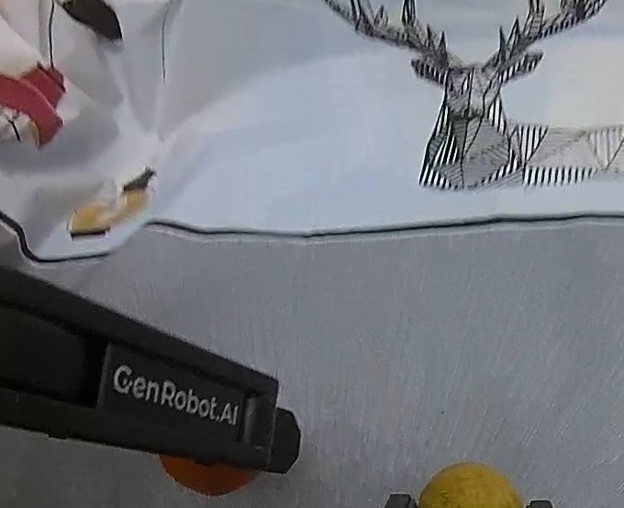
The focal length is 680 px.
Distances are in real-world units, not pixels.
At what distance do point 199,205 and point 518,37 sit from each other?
0.213 metres

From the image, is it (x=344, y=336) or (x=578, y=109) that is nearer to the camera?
(x=344, y=336)

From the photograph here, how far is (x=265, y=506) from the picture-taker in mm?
240

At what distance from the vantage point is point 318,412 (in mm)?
264

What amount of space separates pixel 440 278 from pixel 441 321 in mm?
26

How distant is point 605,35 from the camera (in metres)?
0.373

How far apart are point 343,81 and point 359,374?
0.739 feet

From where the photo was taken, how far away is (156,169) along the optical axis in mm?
466

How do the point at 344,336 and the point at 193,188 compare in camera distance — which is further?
the point at 193,188

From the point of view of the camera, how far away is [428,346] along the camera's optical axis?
27.2 cm

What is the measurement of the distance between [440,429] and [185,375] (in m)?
0.151

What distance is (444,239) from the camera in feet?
1.033

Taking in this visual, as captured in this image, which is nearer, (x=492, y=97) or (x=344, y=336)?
(x=344, y=336)

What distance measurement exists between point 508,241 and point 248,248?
130mm

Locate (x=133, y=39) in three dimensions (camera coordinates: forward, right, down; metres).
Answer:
(0.456, -0.129, -0.150)

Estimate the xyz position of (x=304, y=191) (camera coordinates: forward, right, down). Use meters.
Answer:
(0.376, -0.005, -0.034)

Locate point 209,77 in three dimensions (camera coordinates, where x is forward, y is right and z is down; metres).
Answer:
(0.469, -0.074, -0.123)

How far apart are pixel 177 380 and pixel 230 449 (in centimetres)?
2.0

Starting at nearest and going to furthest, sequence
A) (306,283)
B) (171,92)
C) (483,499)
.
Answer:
(483,499) → (306,283) → (171,92)

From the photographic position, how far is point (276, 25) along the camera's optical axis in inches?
17.24

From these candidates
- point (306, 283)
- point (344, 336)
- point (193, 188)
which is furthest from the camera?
point (193, 188)

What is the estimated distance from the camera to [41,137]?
0.405 meters

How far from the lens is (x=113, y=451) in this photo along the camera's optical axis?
28.0cm
